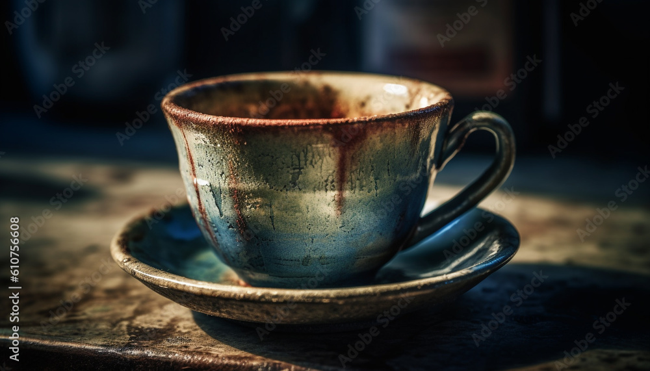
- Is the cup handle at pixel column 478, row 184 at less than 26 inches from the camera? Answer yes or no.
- yes
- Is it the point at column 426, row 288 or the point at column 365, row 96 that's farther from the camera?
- the point at column 365, row 96
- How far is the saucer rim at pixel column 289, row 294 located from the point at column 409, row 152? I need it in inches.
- 2.6 inches
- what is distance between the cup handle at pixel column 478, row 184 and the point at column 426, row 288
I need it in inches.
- 2.8 inches
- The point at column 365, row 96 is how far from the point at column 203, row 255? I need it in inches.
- 3.7 inches
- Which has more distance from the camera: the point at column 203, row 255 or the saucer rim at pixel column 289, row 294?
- the point at column 203, row 255
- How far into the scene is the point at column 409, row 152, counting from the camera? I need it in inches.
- 11.6 inches
